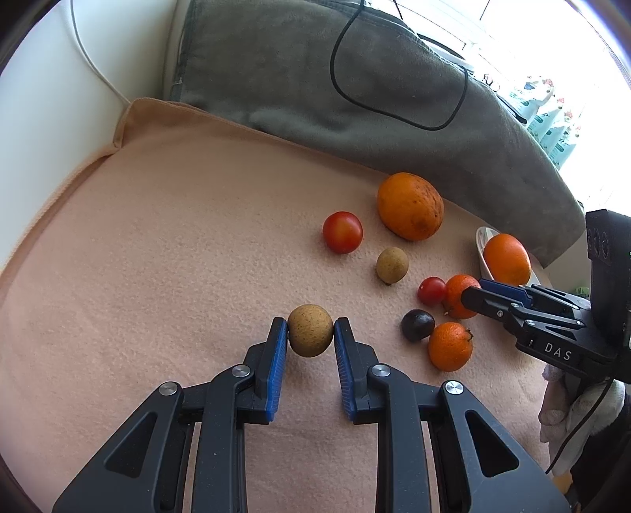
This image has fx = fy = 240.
Looking at the cherry tomato at (x=342, y=230), how wide is it (millimeters)? Format: JSON
Answer: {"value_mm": 31}
Which is at a greater distance from the camera, the peach cloth at (x=165, y=259) or the cherry tomato at (x=342, y=230)? Format: JSON
Answer: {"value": "cherry tomato"}
At what distance from the camera does the grey blanket at (x=252, y=63) appear (millimeters)? Format: JSON
Answer: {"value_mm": 198}
